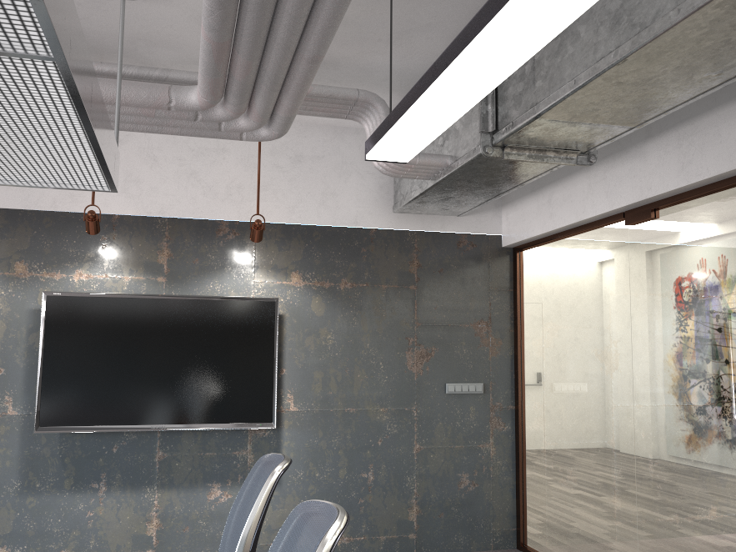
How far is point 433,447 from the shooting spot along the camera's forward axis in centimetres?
583

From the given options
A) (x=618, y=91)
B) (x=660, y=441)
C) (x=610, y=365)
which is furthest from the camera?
(x=610, y=365)

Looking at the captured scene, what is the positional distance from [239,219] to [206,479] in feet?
6.32

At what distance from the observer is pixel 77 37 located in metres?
2.13

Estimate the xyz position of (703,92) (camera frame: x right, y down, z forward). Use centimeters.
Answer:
(146, -80, 317)

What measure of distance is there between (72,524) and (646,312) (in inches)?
160

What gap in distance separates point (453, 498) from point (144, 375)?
8.34ft

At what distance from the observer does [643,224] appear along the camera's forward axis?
4.45 metres

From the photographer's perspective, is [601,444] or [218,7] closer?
[218,7]

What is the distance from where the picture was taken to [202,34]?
306 centimetres

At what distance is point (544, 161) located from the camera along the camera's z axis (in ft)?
13.4

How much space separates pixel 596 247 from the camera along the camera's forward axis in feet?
16.2

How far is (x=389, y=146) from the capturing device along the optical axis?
3263 mm

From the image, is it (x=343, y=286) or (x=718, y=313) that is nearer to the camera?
(x=718, y=313)

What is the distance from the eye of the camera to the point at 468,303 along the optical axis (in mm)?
6021

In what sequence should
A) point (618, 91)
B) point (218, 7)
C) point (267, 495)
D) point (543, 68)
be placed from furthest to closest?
point (543, 68) → point (618, 91) → point (218, 7) → point (267, 495)

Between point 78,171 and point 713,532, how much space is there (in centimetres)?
355

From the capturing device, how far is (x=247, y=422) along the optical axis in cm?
538

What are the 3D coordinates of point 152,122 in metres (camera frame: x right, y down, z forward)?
(-1.19, -0.85, 4.12)

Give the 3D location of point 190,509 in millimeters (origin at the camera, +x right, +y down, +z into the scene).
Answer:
(-1270, 1674, 5344)

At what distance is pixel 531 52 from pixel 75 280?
13.4ft

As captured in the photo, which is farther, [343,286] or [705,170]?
[343,286]

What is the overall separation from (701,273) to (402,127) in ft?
6.51
